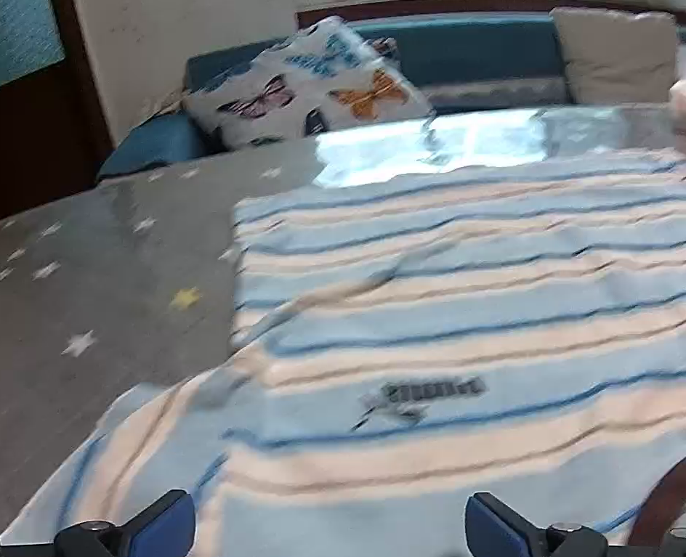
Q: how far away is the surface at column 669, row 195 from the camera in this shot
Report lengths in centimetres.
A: Approx. 39 cm
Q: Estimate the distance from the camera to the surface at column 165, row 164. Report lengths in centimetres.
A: Approx. 124 cm
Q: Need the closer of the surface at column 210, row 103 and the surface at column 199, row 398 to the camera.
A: The surface at column 199, row 398
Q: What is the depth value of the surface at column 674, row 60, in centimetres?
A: Approx. 176 cm
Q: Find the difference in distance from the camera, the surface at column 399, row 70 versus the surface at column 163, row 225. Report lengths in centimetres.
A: Approx. 139 cm
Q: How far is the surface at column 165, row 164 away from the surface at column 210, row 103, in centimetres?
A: Approx. 42 cm
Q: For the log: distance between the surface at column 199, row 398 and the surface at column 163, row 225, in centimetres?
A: Approx. 28 cm
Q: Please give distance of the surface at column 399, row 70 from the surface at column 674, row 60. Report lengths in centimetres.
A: Approx. 113 cm
